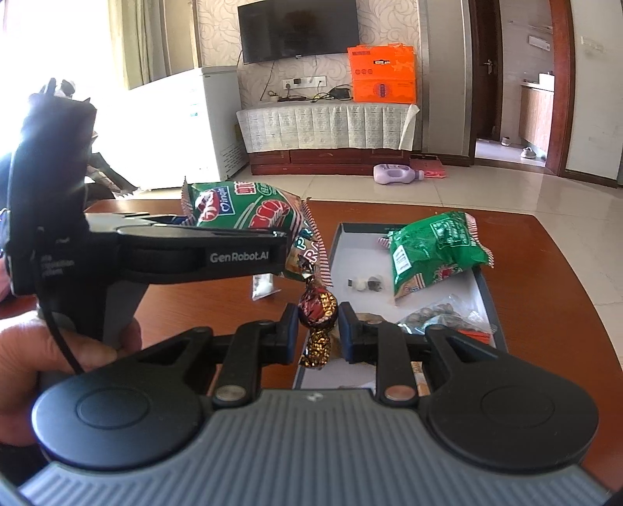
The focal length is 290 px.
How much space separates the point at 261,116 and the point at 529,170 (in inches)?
87.16

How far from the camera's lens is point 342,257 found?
14.74 inches

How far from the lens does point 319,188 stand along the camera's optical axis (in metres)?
1.760

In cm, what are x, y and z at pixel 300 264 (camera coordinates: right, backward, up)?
(-1.4, -20.9, -1.8)

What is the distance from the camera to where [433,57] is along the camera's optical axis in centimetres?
163.2

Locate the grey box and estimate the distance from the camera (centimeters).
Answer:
(335,249), 35.5 centimeters

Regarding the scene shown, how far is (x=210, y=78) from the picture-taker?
1608 millimetres

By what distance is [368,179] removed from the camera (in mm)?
1846

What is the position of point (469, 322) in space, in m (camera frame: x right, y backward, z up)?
(0.140, -0.236, -0.078)

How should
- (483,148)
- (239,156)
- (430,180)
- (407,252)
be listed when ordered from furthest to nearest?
(483,148) > (239,156) > (430,180) > (407,252)

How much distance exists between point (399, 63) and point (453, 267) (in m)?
1.572

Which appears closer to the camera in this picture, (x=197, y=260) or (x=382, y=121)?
(x=197, y=260)

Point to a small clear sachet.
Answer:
(263,286)

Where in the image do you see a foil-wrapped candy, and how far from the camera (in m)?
(317, 311), 0.121 m

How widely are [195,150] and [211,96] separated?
40.1 centimetres

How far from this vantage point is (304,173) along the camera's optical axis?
2.008 metres

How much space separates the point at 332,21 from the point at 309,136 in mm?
917

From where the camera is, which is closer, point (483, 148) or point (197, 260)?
point (197, 260)

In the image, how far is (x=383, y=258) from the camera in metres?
0.366

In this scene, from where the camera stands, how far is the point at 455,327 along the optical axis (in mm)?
224
